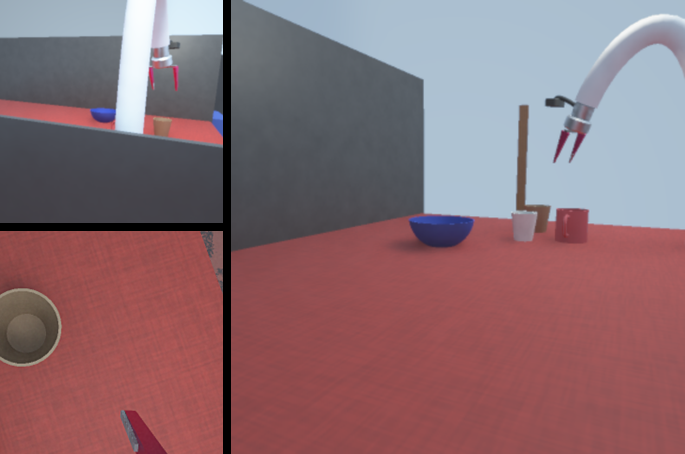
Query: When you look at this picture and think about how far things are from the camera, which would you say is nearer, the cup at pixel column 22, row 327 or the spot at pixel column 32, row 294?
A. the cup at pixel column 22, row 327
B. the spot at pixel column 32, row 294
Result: B.
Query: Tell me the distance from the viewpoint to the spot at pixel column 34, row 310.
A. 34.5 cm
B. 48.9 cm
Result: A.
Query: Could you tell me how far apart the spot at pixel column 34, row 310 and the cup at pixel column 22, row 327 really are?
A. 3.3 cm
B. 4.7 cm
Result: A.
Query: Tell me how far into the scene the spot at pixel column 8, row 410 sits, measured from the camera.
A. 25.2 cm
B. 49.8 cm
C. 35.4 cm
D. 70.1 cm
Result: C.
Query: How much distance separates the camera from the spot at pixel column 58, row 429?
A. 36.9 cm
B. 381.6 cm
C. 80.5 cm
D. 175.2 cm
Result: A.
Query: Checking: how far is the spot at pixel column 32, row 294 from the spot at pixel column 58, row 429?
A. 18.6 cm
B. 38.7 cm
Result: A.
